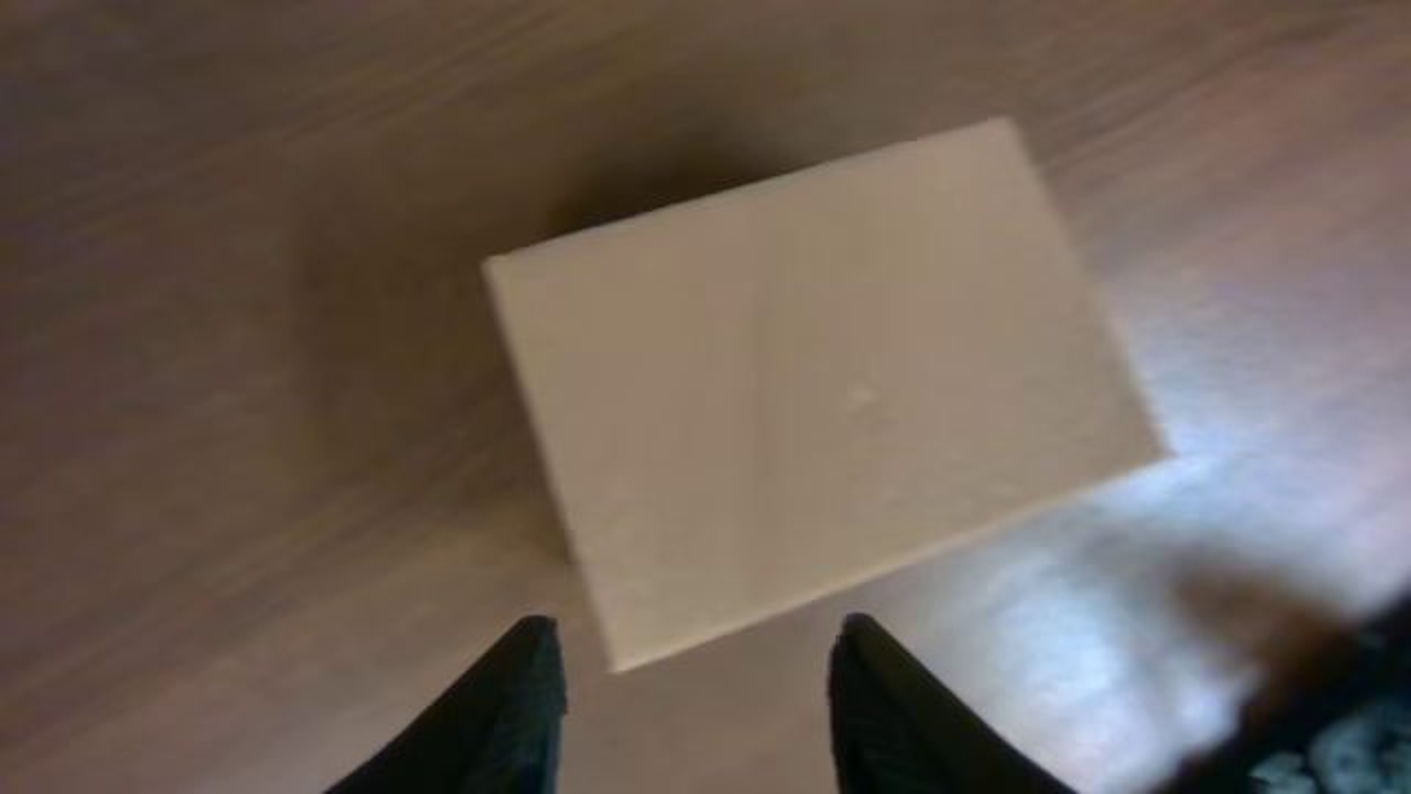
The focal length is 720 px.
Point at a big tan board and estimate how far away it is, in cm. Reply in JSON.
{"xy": [825, 378], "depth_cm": 23.3}
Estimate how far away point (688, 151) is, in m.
0.346
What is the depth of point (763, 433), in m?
0.226
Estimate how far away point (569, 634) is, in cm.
33.2
